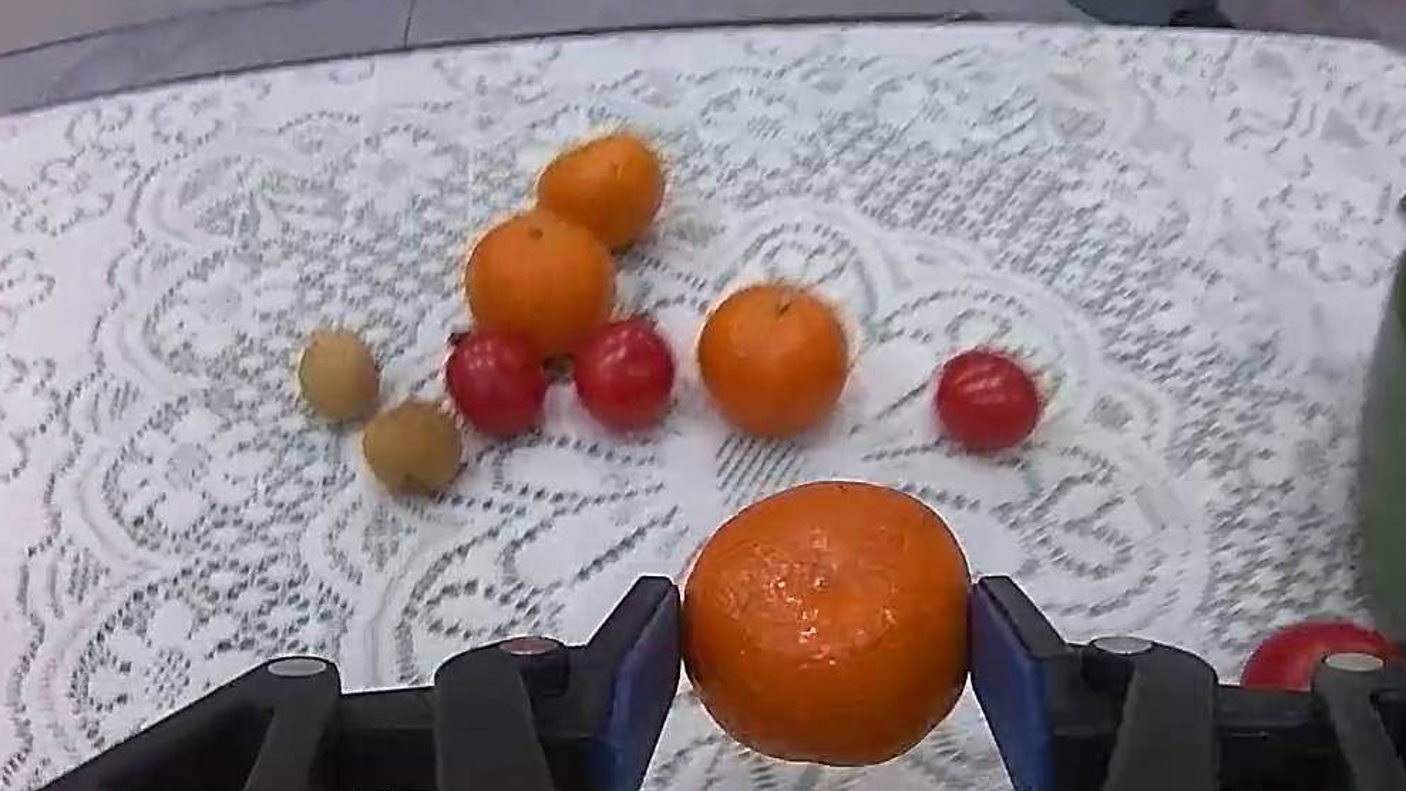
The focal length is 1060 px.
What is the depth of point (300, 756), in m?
0.080
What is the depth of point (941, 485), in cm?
31.0
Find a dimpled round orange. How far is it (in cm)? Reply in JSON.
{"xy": [827, 622], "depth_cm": 13.9}
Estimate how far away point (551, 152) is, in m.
0.418
